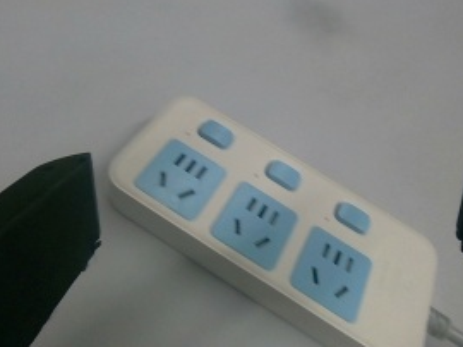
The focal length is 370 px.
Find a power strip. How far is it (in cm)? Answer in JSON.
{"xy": [270, 222], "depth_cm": 18.1}
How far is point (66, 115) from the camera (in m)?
0.220
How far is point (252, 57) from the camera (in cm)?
28.9
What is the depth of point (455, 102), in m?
0.324
